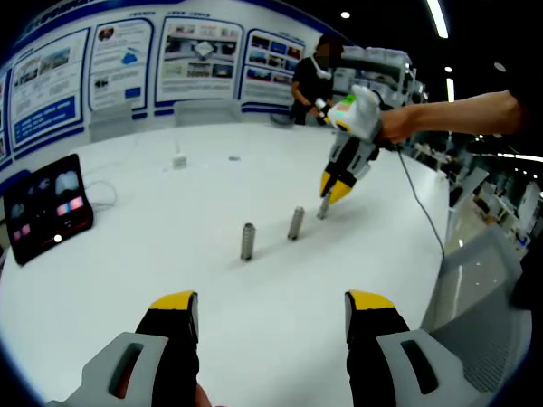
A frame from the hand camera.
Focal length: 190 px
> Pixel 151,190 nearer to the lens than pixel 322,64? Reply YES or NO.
YES.
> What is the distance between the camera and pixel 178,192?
366 mm.
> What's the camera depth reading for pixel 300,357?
146 mm.
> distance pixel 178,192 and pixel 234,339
307 mm.
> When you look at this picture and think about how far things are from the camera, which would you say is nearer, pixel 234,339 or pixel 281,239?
Pixel 234,339.
